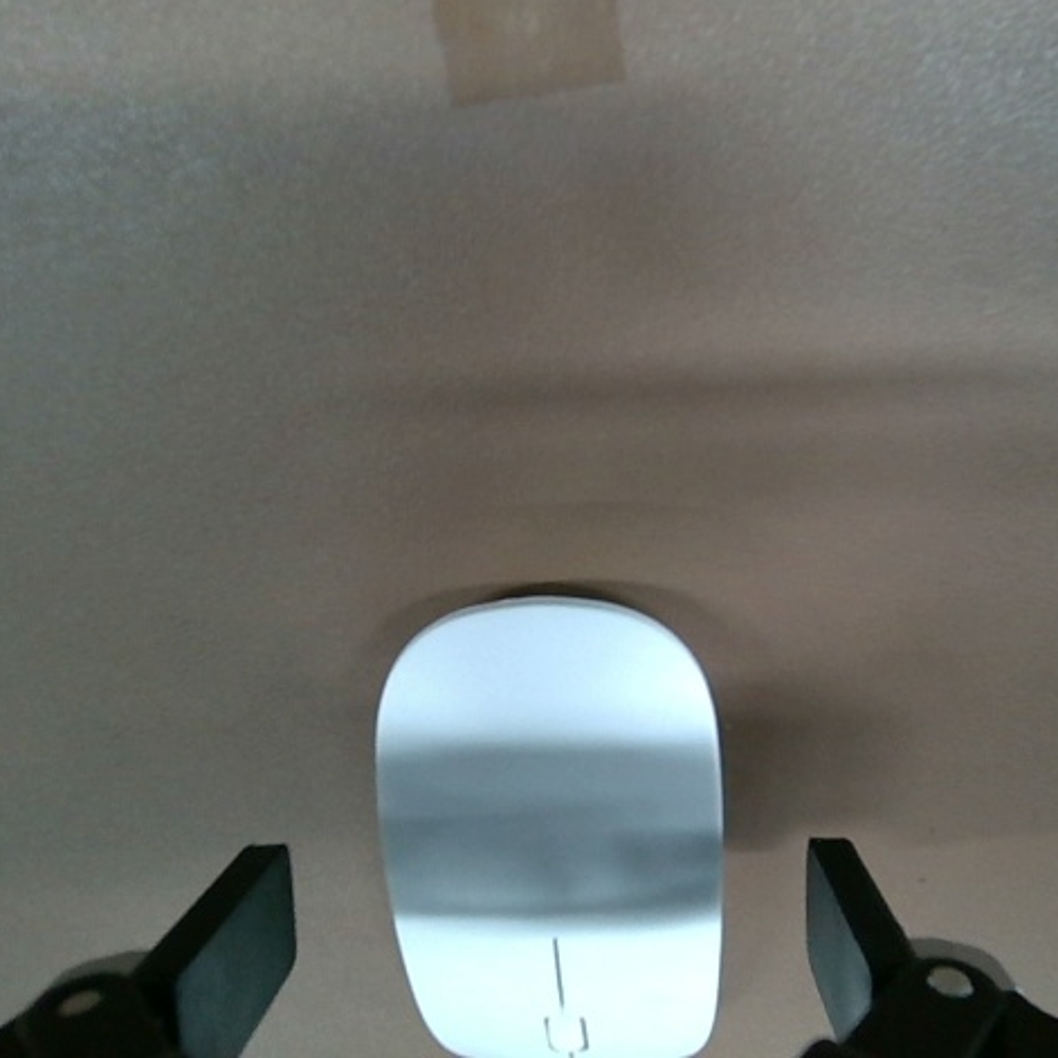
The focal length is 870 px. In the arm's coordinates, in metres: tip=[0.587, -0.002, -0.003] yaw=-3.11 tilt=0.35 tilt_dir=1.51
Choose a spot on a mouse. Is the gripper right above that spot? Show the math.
Mouse: at (551, 823)
Spot straight below the gripper: (554, 857)
Gap right in the picture ≈ 0.000 m
Gap up in the picture ≈ 0.015 m
Picture right, in the arm's axes = (cos(yaw), sin(yaw)) = (cos(-3.11), sin(-3.11)) = (-1.000, -0.032)
Picture up, in the arm's axes = (-sin(yaw), cos(yaw)) = (0.032, -1.000)
Move = gap right × picture right + gap up × picture up = 0.000 × (-1.000, -0.032) + 0.015 × (0.032, -1.000) = (0.000, -0.015) m
Target = tip + move = (0.587, -0.002) + (0.000, -0.015) = (0.587, -0.017) m
Distance to move = √(0.000² + (-0.015)²) = 0.015 m
Lined up (within 0.02 m)? 0.015 < 0.02, so yes
